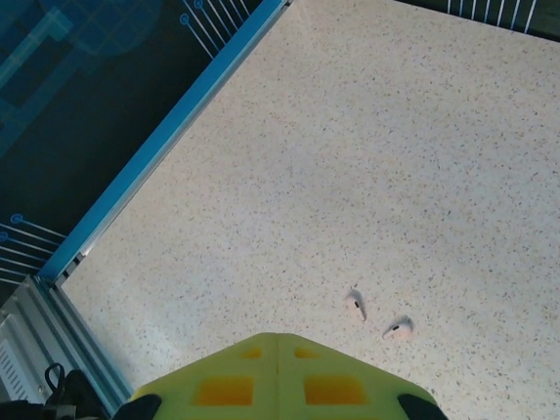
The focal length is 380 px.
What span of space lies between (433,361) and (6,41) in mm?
643

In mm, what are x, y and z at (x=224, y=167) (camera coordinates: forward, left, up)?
(606, 88, 67)

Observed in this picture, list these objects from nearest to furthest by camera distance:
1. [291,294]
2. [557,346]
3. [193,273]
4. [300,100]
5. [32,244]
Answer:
1. [557,346]
2. [291,294]
3. [193,273]
4. [300,100]
5. [32,244]

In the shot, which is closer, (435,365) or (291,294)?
(435,365)

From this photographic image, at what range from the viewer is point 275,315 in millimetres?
488

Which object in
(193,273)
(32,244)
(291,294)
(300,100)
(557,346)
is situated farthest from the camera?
(32,244)

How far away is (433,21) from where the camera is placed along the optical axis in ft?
1.873

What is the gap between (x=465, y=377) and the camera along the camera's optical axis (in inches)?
15.52

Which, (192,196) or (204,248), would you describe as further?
(192,196)

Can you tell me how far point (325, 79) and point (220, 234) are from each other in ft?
0.957

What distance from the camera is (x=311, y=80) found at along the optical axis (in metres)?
0.610

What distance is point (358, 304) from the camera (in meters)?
0.457

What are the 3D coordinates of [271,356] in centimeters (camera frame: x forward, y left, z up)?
(7.7, 0.2, -2.9)

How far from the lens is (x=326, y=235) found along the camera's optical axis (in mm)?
504

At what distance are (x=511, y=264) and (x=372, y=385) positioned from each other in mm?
425

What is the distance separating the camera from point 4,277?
0.639 m

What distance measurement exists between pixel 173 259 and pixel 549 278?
1.558 ft

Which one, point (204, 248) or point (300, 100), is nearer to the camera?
point (204, 248)

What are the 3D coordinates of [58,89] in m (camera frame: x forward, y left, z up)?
(0.553, 0.327, 0.178)

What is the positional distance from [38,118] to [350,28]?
502mm

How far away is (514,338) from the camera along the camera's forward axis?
0.392 meters

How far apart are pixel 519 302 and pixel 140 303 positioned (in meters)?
0.489

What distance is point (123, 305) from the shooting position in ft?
1.884
